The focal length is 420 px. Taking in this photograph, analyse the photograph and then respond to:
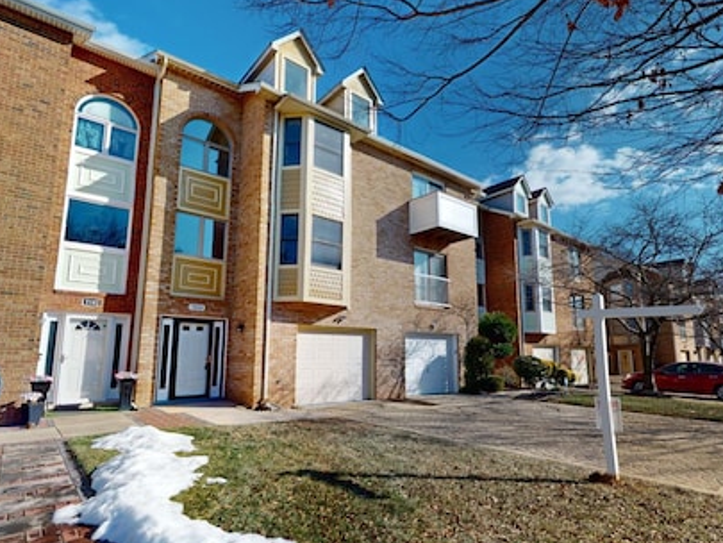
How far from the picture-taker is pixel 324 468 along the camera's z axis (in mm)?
5300

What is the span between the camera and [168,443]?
6.10 metres

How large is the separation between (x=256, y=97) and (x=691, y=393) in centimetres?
2059

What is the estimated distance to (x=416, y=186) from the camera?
57.9 feet

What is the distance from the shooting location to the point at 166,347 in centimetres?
1147

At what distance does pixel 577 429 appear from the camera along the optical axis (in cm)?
884

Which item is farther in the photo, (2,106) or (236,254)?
(236,254)

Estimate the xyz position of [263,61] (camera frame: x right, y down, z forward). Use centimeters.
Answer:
(-319, -687, 1433)

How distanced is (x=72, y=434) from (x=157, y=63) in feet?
32.5

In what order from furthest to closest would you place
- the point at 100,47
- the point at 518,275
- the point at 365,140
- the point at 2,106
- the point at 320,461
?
the point at 518,275
the point at 365,140
the point at 100,47
the point at 2,106
the point at 320,461

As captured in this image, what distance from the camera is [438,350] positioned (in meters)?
16.8

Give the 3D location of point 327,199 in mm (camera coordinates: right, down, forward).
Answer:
(-1017, -2212, 13221)

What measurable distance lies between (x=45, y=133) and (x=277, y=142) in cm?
567

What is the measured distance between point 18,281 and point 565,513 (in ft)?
32.9

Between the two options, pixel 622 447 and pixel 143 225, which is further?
pixel 143 225

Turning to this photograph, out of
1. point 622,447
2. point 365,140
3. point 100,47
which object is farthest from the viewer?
point 365,140

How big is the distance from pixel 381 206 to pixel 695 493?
495 inches

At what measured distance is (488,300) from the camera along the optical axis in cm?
2159

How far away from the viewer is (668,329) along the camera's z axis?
2979 cm

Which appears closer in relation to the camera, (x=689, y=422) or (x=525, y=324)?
(x=689, y=422)

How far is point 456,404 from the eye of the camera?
1306 cm

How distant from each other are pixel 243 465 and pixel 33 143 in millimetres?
8221

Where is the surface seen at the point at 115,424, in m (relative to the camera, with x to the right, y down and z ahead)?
(-4.71, 2.95, 8.11)
